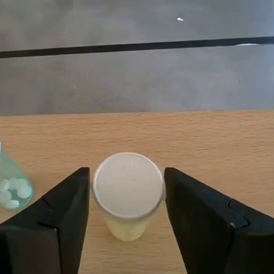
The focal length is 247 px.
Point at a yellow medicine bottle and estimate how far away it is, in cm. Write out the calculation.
Position in the image: (129, 199)
Edge pixels: (94, 175), (155, 211)
Size in pixels = sqrt((155 - 94)^2 + (211 - 175)^2) = 71 px
Real size: about 2.7 cm
Distance = focal length * real size / size in pixels = 247 * 2.7 / 71 = 9.4 cm
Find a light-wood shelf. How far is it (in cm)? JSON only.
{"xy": [253, 144], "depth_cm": 16.3}
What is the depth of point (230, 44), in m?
1.63
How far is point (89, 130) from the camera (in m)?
0.18
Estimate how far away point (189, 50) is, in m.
1.64
